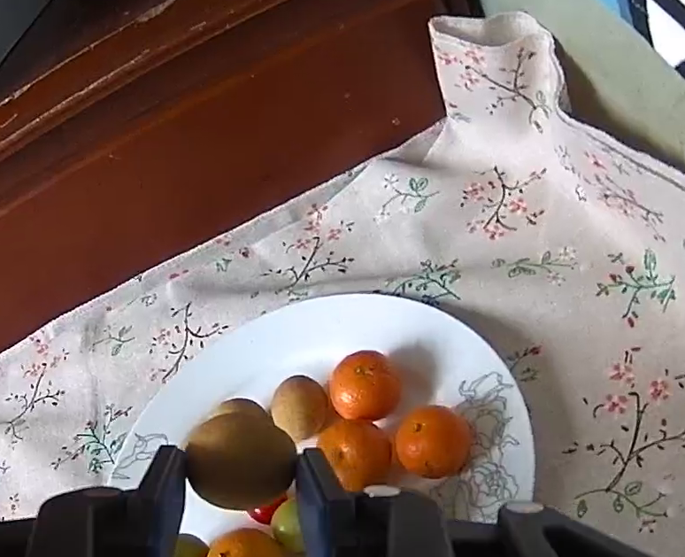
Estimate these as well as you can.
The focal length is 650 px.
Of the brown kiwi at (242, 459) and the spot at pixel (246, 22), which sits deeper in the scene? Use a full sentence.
Of the brown kiwi at (242, 459) and the spot at pixel (246, 22), the more remote from the camera is the spot at pixel (246, 22).
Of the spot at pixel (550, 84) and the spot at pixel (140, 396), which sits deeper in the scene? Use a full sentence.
Of the spot at pixel (550, 84) and the spot at pixel (140, 396), the more remote from the camera is the spot at pixel (140, 396).
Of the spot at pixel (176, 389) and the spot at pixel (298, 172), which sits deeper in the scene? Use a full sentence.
Of the spot at pixel (176, 389) and the spot at pixel (298, 172), the more remote from the camera is the spot at pixel (298, 172).
